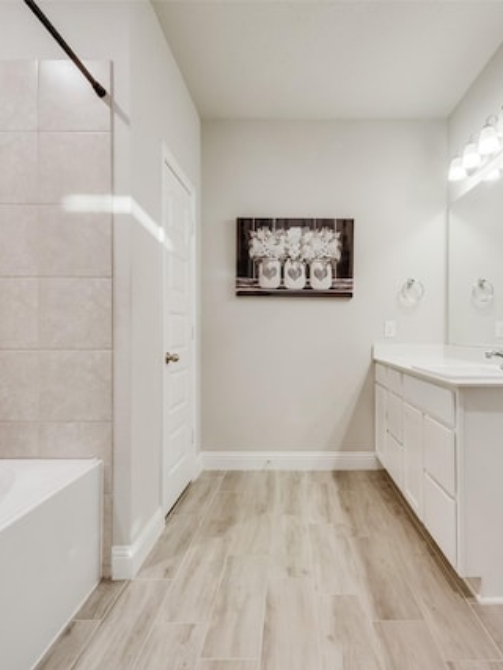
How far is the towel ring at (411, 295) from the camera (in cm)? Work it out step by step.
Edge pixels: (410, 277), (410, 308)
Physical size ≈ 22.4 cm
Size in pixels = 308 - 277 = 31 px
Focal length ≈ 440 px
Depth = focal length × physical size / size in pixels = 440 × 22.4 / 31 = 317.9 cm
